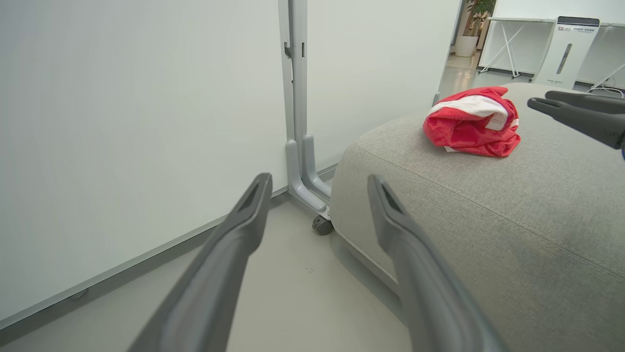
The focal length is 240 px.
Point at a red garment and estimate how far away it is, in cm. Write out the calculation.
Location: (471, 122)
Endpoints: (471, 89), (471, 153)
Size in pixels = 153 - 89 = 64 px
Real size ~ 10.3 cm
Depth = focal length * real size / size in pixels = 240 * 10.3 / 64 = 38.6 cm
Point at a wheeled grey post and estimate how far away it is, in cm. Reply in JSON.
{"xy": [300, 122], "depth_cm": 72.4}
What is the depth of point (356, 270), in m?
0.607
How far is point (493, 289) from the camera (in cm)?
31.0
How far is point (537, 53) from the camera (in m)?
2.782
